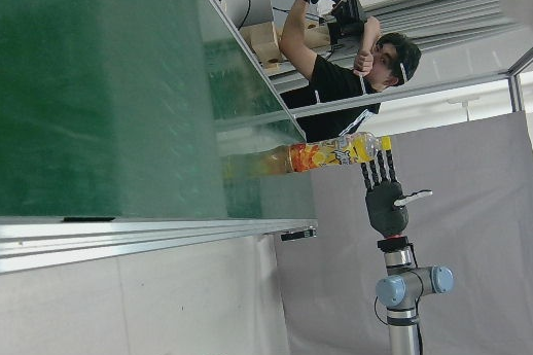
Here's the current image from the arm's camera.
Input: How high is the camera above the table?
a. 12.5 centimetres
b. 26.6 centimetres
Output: a
